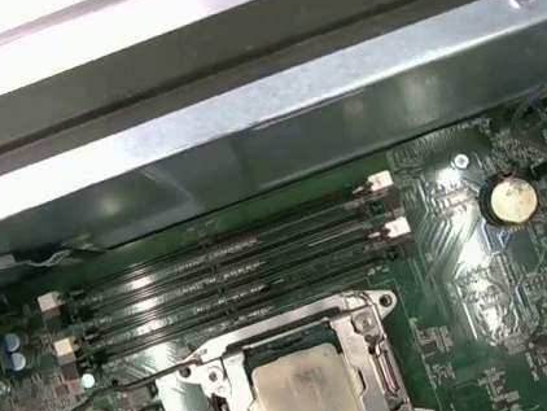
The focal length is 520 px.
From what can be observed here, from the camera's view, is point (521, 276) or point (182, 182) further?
point (521, 276)

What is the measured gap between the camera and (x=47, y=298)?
20.7 cm

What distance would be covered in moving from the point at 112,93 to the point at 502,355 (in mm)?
208

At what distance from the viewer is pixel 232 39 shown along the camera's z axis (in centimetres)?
8.2

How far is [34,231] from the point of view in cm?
16.0

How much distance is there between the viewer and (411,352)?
22.4 cm

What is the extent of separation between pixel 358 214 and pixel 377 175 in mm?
21

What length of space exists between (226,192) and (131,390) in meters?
0.098

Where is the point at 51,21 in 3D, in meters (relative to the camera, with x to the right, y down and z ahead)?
(-0.113, -0.093, 0.264)

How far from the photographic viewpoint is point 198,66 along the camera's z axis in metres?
0.082

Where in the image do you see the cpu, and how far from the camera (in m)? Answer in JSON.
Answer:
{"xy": [298, 385], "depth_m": 0.214}

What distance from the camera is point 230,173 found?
16.9 cm

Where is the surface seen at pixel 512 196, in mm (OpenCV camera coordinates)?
(103, -4, 225)

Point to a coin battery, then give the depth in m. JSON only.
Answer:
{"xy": [512, 200], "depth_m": 0.225}

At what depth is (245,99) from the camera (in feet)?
0.271

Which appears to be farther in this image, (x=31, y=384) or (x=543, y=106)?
(x=543, y=106)

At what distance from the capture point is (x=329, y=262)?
226mm

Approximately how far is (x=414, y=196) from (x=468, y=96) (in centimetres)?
5.8
